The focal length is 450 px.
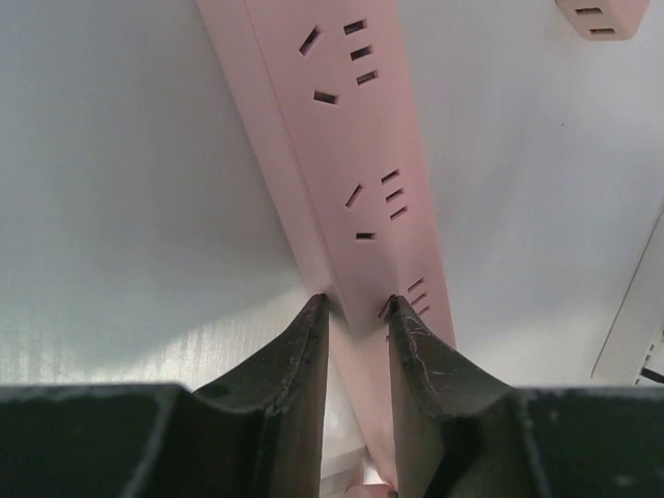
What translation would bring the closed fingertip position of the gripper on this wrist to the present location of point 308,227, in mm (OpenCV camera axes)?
(-16, -25, -20)

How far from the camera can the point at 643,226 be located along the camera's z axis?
343 mm

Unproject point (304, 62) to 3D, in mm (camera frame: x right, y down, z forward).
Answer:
(-6, -45, 108)

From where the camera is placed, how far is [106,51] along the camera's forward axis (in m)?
0.11

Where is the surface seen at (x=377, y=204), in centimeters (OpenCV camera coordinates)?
(1.4, -1.3, 13.3)

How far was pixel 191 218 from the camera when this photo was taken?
131mm

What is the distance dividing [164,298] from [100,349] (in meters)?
0.02

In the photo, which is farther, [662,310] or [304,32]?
[662,310]

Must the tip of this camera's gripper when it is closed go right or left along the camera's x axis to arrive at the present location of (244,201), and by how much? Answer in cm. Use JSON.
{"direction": "left", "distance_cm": 3.6}

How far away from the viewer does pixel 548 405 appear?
3.2 cm

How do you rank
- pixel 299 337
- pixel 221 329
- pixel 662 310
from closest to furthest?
1. pixel 299 337
2. pixel 221 329
3. pixel 662 310

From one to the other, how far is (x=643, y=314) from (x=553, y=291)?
0.14 m

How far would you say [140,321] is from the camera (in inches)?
5.17

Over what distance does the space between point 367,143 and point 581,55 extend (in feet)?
0.56

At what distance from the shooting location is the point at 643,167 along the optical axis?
309 mm

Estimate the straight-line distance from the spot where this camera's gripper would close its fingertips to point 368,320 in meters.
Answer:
0.006

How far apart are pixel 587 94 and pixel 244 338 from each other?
0.732 ft

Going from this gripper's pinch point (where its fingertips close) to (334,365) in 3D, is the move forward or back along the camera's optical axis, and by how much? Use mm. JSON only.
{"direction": "forward", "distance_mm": 32}

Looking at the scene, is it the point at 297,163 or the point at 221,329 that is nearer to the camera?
the point at 297,163

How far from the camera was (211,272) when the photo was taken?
0.14 m

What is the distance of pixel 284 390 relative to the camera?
0.07m

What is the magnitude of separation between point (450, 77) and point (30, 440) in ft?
0.58

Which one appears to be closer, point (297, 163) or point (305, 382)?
point (305, 382)

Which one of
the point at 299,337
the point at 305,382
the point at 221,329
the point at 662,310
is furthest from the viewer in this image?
the point at 662,310

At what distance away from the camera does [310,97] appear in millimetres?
111

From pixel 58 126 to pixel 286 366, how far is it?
77mm

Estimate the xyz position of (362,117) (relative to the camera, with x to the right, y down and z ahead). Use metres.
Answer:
(0.008, -0.036, 0.121)
